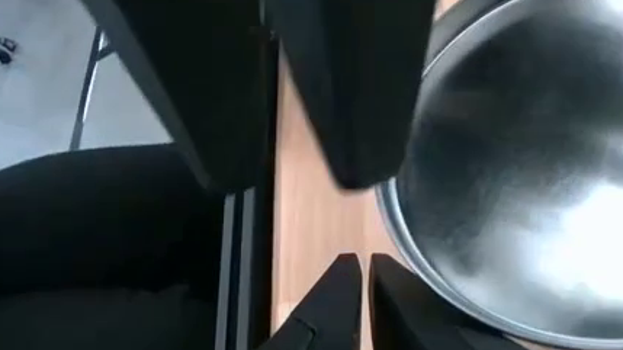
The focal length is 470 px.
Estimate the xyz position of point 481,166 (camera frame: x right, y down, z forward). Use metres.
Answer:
(0.043, -0.002, 0.117)

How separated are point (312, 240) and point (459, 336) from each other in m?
0.142

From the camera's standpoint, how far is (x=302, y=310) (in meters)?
0.073

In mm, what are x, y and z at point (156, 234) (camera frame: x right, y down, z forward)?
(-161, 62, 491)

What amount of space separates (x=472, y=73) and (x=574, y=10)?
0.032 meters

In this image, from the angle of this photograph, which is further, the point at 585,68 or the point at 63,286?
the point at 63,286

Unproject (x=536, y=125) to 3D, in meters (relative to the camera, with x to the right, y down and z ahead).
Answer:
(0.059, -0.013, 0.122)

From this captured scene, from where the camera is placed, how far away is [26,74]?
2.691 m

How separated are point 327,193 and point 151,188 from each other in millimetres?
343

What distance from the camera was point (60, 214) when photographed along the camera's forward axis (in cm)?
51.6

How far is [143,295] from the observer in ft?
1.578

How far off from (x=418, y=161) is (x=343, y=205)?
92 mm

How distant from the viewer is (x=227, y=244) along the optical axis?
0.720 feet

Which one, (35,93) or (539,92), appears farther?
(35,93)

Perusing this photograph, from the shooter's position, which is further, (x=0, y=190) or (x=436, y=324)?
(x=0, y=190)

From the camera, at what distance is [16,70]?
2.795 m

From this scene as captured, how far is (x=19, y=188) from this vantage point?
54.5cm

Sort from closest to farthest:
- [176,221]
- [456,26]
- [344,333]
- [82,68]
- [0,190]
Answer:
1. [344,333]
2. [456,26]
3. [176,221]
4. [0,190]
5. [82,68]

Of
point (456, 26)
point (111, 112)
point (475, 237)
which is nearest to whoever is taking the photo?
point (475, 237)

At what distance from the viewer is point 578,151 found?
11.7 cm

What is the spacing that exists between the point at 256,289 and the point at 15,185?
470 mm

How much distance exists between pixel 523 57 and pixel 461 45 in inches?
0.69

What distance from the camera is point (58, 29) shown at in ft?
8.806
